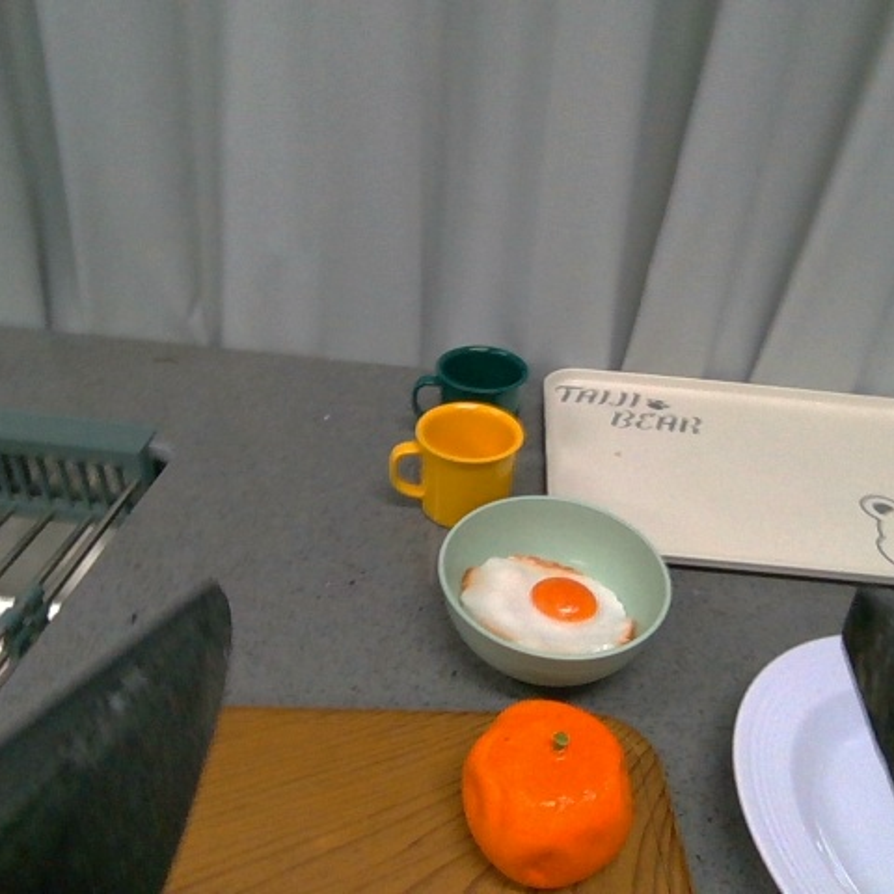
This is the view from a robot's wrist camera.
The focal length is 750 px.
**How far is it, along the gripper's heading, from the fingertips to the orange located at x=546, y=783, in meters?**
Along where the gripper points, the separation between its tips and the orange located at x=546, y=783 is 0.116 m.

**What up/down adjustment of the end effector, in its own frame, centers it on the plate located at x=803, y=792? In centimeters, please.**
The up/down move of the end effector in its own frame that lines it up with the plate located at x=803, y=792 is 25.8 cm down.

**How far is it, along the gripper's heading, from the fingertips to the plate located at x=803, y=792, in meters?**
Along where the gripper points, the separation between its tips and the plate located at x=803, y=792 is 0.153 m.

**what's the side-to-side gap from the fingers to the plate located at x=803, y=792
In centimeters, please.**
In the left-right direction, the plate located at x=803, y=792 is displaced from the claw by 15.9 cm right.

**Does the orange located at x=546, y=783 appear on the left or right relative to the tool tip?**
The side of the gripper that the orange located at x=546, y=783 is on is the right.

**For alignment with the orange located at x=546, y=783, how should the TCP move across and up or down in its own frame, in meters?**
The in-plane displacement from the gripper axis to the orange located at x=546, y=783 amounts to 0.025 m right and 0.199 m down.

